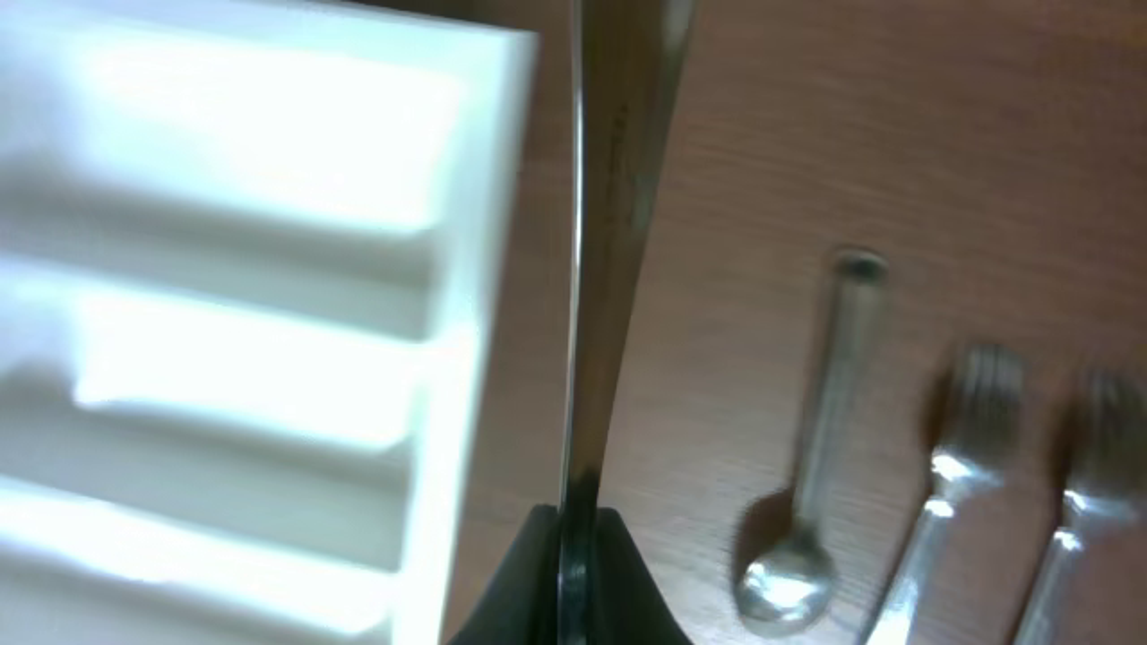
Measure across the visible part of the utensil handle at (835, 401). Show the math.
True span ≈ 12.7 cm
Endpoints: (811, 526), (864, 252)
Apparent span = √((864 - 811)² + (526 - 252)²) = 279 px
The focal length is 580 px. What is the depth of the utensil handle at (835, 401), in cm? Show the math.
Distance from the camera = focal length × true span / apparent span = 580 × 12.7 / 279 = 26.4 cm
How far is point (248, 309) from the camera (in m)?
0.272
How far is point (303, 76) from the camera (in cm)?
25.1
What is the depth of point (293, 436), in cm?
28.5
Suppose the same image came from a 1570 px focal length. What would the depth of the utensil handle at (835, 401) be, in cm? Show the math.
Distance from the camera = focal length × true span / apparent span = 1570 × 12.7 / 279 = 71.5 cm
